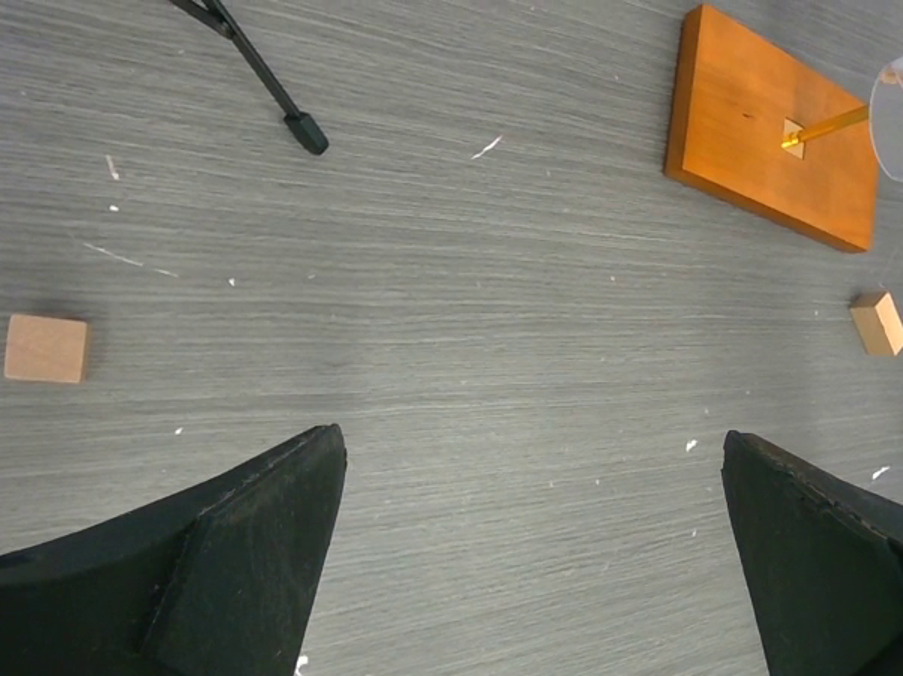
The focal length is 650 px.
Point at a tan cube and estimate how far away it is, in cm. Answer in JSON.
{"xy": [45, 351], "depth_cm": 24.9}
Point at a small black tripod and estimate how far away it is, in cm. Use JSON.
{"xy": [306, 123], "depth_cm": 30.9}
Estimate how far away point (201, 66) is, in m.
0.298
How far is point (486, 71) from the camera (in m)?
0.375
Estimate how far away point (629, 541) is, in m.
0.426
